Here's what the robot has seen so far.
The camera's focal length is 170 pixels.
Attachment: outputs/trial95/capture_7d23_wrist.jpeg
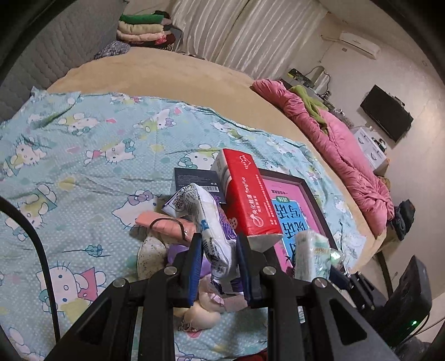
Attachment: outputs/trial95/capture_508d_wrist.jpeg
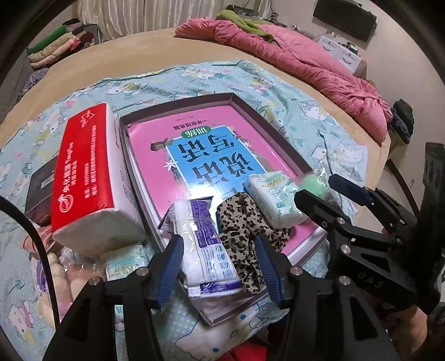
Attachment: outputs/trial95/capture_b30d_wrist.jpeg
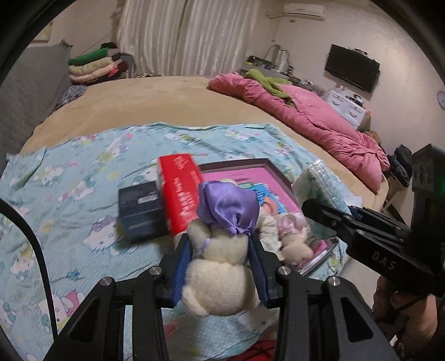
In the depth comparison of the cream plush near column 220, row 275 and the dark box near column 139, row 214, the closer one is the cream plush.
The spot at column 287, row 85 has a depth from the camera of 107 cm.
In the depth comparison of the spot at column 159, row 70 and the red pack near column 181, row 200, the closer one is the red pack near column 181, row 200.
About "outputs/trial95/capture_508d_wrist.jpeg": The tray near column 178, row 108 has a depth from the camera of 27 cm.
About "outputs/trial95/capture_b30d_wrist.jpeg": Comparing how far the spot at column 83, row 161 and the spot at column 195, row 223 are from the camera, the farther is the spot at column 83, row 161.
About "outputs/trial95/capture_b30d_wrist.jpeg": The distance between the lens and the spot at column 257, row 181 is 43 cm.
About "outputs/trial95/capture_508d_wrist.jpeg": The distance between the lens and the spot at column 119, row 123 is 21 cm.
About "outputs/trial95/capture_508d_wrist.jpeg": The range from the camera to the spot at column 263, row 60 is 57 cm.
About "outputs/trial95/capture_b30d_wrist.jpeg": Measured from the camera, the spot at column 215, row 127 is 62 cm away.
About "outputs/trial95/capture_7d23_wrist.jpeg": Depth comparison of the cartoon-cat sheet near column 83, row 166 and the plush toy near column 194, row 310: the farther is the cartoon-cat sheet.
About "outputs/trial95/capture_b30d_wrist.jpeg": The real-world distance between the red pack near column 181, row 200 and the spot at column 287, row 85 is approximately 133 cm.
